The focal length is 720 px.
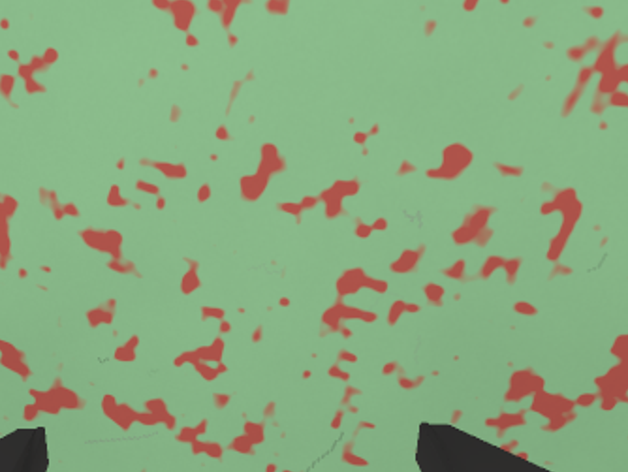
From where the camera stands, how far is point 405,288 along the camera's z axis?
0.443 feet

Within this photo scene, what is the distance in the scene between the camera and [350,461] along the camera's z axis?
146mm

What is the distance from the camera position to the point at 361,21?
0.12m

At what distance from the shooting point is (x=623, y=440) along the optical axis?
0.14 m

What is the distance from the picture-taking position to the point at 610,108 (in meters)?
0.13

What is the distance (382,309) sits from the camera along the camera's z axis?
136 mm

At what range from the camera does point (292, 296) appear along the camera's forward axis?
5.33 inches

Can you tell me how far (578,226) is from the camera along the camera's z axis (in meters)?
0.13
